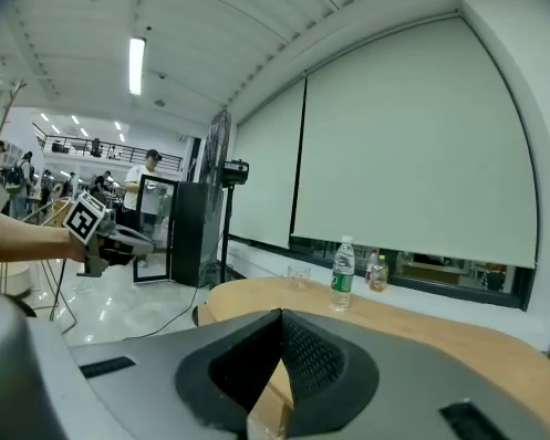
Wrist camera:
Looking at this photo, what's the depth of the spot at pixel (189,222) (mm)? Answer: 1554mm
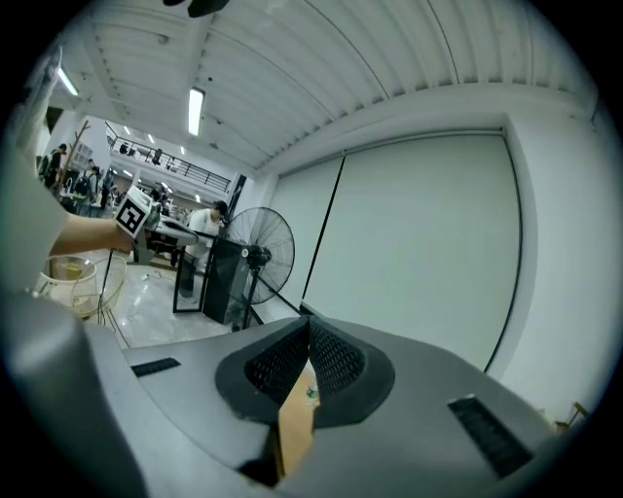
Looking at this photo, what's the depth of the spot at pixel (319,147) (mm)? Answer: 1787mm
